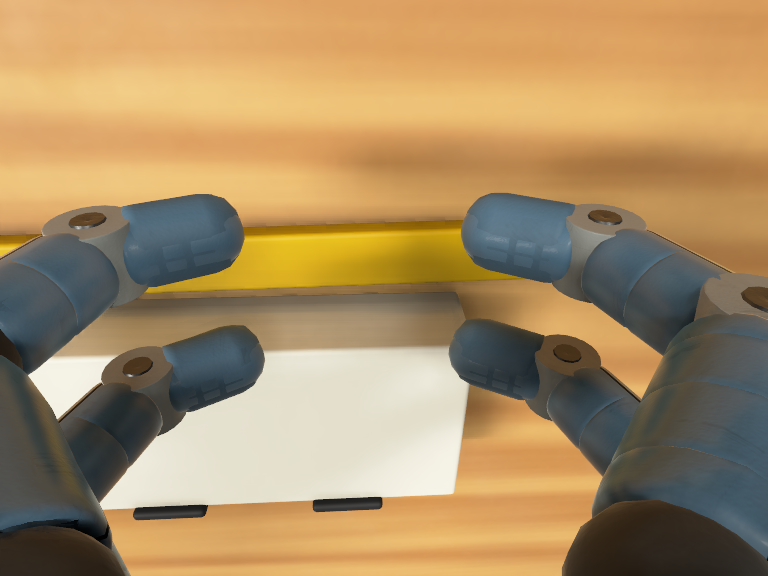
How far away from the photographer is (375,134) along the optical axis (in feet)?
0.556

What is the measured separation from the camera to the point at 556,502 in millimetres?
298

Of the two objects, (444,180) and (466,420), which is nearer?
(444,180)

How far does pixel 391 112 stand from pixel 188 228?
0.302 feet

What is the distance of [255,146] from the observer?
0.170 m

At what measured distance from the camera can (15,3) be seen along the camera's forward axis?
0.469 ft

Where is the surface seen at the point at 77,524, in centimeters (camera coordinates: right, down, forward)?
(-3.1, 2.4, 4.9)

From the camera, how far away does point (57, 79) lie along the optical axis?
155 millimetres

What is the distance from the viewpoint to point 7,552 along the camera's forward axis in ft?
0.134

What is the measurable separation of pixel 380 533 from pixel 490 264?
0.839 ft

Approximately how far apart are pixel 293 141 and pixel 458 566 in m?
0.306

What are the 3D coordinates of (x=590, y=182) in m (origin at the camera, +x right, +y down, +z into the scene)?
(0.079, -0.040, 0.184)

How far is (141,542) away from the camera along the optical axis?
0.298 m

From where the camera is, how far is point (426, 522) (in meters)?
0.302

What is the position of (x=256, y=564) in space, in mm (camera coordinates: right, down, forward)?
(-84, 183, 318)

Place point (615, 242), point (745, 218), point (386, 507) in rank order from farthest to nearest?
point (386, 507) → point (745, 218) → point (615, 242)

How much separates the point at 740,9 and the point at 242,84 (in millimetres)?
162

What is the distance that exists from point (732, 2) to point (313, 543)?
0.336 metres

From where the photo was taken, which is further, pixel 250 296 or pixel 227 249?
pixel 250 296

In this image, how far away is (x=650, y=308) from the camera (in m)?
0.083

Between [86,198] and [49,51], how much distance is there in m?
0.049

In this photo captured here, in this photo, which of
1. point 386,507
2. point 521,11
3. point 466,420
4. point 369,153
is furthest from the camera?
point 386,507

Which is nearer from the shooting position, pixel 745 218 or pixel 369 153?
pixel 369 153
